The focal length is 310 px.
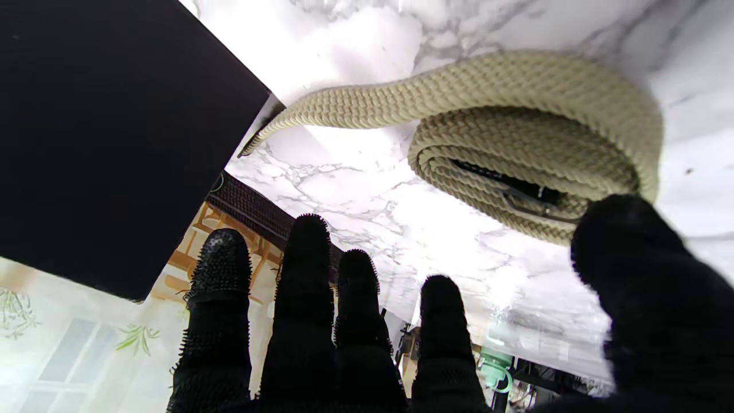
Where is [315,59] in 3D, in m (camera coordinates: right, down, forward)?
(-0.024, -0.082, 0.170)

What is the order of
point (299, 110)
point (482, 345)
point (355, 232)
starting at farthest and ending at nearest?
point (482, 345), point (355, 232), point (299, 110)

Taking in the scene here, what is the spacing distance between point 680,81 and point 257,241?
0.86 m

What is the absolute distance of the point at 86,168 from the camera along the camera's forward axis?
0.14 m

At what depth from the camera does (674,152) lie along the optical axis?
14.1cm

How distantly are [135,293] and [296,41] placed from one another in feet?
0.49

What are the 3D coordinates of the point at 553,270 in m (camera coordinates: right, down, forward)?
(0.185, 0.057, 0.297)

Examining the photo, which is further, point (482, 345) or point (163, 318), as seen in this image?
point (482, 345)

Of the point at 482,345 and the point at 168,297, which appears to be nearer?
the point at 168,297

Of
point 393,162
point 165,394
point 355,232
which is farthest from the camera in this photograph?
point 165,394

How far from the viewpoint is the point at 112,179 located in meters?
0.14

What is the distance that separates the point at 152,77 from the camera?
0.15 meters

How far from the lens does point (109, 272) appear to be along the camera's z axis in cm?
14.5

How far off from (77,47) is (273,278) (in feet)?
2.76

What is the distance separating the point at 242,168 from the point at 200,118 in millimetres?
182

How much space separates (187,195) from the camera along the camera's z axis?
169 millimetres

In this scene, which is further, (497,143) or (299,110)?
(299,110)

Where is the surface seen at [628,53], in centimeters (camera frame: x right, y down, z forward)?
(9.8, -5.7, 11.2)

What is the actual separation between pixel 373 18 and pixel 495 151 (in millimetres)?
79

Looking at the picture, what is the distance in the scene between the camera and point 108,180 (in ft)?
0.47

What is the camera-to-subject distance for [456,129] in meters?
0.14

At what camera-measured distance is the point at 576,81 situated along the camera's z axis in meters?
0.11

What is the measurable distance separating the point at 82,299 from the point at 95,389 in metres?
0.16
